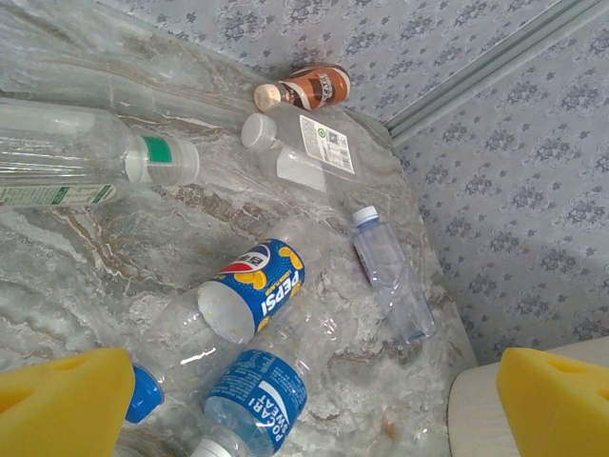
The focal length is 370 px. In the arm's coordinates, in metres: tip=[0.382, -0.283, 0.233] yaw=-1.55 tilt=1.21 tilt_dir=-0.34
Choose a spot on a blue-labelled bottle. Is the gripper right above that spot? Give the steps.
Blue-labelled bottle: at (257, 400)
Where the gripper would land: (69, 439)
Gap right in the image ≈ 0.091 m
Gap up in the image ≈ 0.026 m
Image right, in the arm's axes = (cos(yaw), sin(yaw)) = (cos(-1.55), sin(-1.55)) = (0.021, -1.000)
Image up, in the arm's axes = (-sin(yaw), cos(yaw)) = (1.000, 0.021)
Move = gap right * image right + gap up * image up = 0.091 * (0.021, -1.000) + 0.026 * (1.000, 0.021) = (0.028, -0.090) m
Goal = tip + move = (0.382, -0.283) + (0.028, -0.090) = (0.410, -0.373) m
Length of the move = sqrt(0.028^2 + (-0.090)^2) = 0.094 m
Lined up (within 0.02 m)? 0.094 >= 0.02, so no
